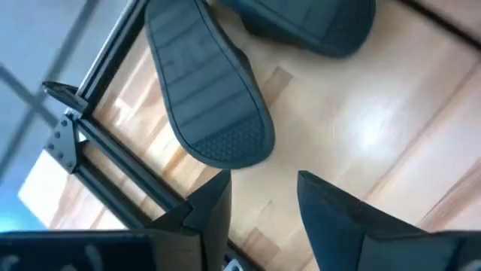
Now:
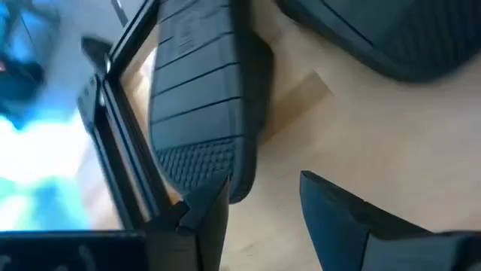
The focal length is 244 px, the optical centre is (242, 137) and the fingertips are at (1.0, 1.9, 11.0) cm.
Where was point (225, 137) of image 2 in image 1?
[252, 112]
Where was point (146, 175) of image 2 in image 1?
[157, 184]
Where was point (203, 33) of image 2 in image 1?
[202, 52]
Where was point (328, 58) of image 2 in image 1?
[284, 56]
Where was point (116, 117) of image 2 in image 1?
[105, 146]
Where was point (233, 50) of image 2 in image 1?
[236, 57]
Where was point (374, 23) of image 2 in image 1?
[318, 25]
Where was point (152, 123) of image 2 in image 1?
[179, 127]
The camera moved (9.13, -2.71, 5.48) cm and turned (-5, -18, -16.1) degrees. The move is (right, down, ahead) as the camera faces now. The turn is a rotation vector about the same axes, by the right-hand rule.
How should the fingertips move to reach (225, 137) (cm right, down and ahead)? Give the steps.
In image 1: (252, 112)
Lens distortion: small
Corrected for the turn = (252, 112) rotated by (5, 18, 16.1) degrees = (343, 103)
Disparity in x = 343 - 225 = 118 px
Pixels from centre = 343 - 242 = 101 px
Depth = (focal length * move right - pixels from centre * move ahead) / disparity = (244 * 9.13 - 101 * 5.48) / 118 = (2227.72 - 553.48) / 118 = 1674.24 / 118 = 14.2 cm
Right of the camera = (x - centre x) * depth / focal length = (225 - 242) * 14.2 / 244 = -1.0 cm
Down from the camera = (y - centre y) * depth / focal length = (137 - 137) * 14.2 / 244 = 0.0 cm
Offset = (right, down, depth) - fingertips = (-1.0, 0.0, 14.2) - (1.0, 1.9, 11.0) = (-2.0, -1.9, 3.2) cm
Between the fingers? no
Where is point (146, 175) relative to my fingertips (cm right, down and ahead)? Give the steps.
In image 1: (157, 184)
Lens distortion: small
Corrected for the turn = (157, 184) rotated by (5, 18, 16.1) degrees = (230, 147)
Disparity in x = 230 - 146 = 84 px
Pixels from centre = 230 - 242 = -12 px
Depth = (focal length * move right - pixels from centre * move ahead) / disparity = (244 * 9.13 - (-12) * 5.48) / 84 = (2227.72 - (-65.76)) / 84 = 2293.48 / 84 = 27.3 cm
Right of the camera = (x - centre x) * depth / focal length = (146 - 242) * 27.3 / 244 = -10.7 cm
Down from the camera = (y - centre y) * depth / focal length = (175 - 137) * 27.3 / 244 = 4.3 cm
Offset = (right, down, depth) - fingertips = (-10.7, 4.3, 27.3) - (1.0, 1.9, 11.0) = (-11.7, 2.4, 16.3) cm
Between the fingers? no
